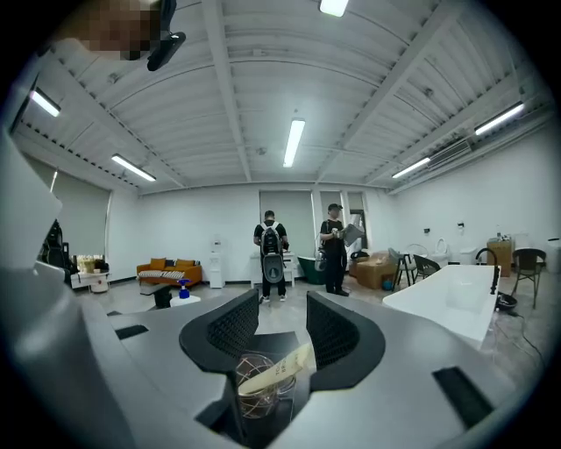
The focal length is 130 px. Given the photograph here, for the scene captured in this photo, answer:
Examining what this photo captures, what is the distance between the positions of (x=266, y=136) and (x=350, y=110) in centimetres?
144.9

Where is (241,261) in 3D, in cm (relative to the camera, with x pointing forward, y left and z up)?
(341.8, 106.0, -95.8)

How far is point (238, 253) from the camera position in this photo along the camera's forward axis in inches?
135.20

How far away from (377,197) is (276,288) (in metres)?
4.388

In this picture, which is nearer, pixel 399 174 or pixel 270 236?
pixel 270 236

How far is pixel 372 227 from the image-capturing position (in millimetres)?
3866

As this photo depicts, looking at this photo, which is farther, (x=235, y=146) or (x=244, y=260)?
(x=244, y=260)

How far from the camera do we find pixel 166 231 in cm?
320.8

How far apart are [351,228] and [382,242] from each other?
3.136 metres

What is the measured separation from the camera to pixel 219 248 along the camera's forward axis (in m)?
3.276

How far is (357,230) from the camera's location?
1.815 m

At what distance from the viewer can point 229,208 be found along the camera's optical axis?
3.528 metres

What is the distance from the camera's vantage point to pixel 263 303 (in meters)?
2.139

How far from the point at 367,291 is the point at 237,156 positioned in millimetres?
3859

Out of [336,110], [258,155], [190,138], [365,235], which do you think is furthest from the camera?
[365,235]

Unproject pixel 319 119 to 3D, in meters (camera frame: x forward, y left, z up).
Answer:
(1.752, -0.619, 1.712)

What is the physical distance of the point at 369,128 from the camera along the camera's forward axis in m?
1.805
